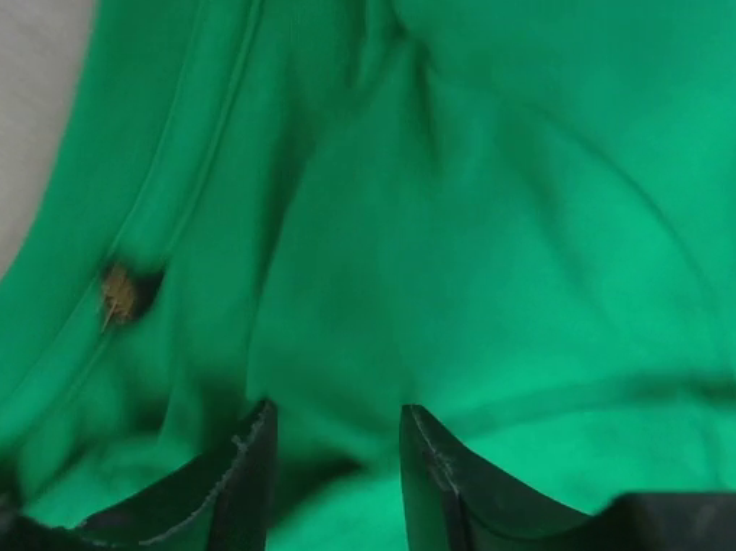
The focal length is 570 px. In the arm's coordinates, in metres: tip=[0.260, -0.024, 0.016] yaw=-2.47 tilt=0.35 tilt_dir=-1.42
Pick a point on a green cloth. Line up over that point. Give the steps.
Green cloth: pixel (521, 216)
Spot straight below the gripper: (341, 415)
Error right in the image ~ 0.041 m
Error up in the image ~ 0.052 m
Image right, in the arm's axes = (cos(yaw), sin(yaw)) = (cos(-2.47), sin(-2.47)) = (-0.783, -0.622)
Image up, in the arm's axes = (-sin(yaw), cos(yaw)) = (0.622, -0.783)
Move = error right * image right + error up * image up = 0.041 * (-0.783, -0.622) + 0.052 * (0.622, -0.783) = (0.000, -0.066) m
Target = tip + move = (0.260, -0.024) + (0.000, -0.066) = (0.260, -0.090) m
Distance to move = sqrt(0.000**2 + (-0.066)**2) = 0.066 m
Lined up before the move (within 0.02 m)? 0.066 >= 0.02, so no
